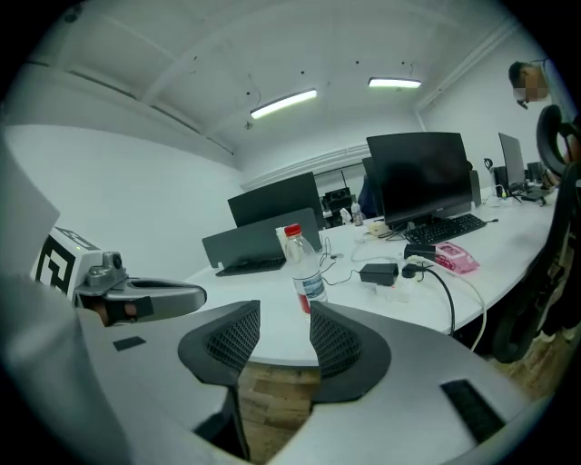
- Let me know the depth of the bottle at column 306, row 271. A rough figure will do. Say it as you would aloud.
- Twenty-six centimetres.
- Let me know the depth of pixel column 401, row 283. A rough figure will do. Say it as you would aloud.
- Twenty-seven centimetres.
- Let me know the depth of pixel column 228, row 127. A rough figure will do. Say it as you would aloud.
- Two hundred forty-nine centimetres.
